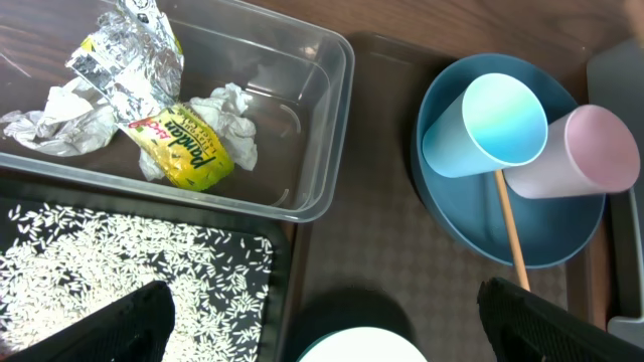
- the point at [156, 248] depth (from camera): 9.9 inches
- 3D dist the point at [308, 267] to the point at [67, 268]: 7.0 inches
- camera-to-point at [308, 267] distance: 10.8 inches
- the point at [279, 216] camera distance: 7.4 inches
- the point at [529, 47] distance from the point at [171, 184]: 17.1 inches
